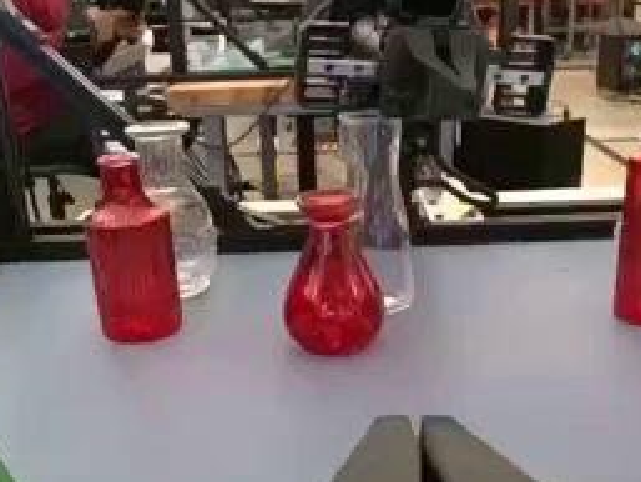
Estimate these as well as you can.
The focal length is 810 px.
Which one is more distant from the lens: point (x=93, y=408) or point (x=56, y=253)?
Answer: point (x=56, y=253)
Which one is less deep in the scene, point (x=210, y=300) or point (x=465, y=223)?
Answer: point (x=210, y=300)
I'd like to know the distance between point (x=210, y=300) and point (x=450, y=465). Give it in centimeters. Just the number.
Answer: 56.4
Give an estimate of the distance between point (x=465, y=223) and point (x=534, y=211). Give it in centimeters. Just the number.
Answer: 9.2
Depth to point (x=450, y=465), please. Give it in centimeters. Just the number.
Answer: 8.6
Camera-to-point (x=534, y=211) range in centimeters? Just the number.
Answer: 79.8
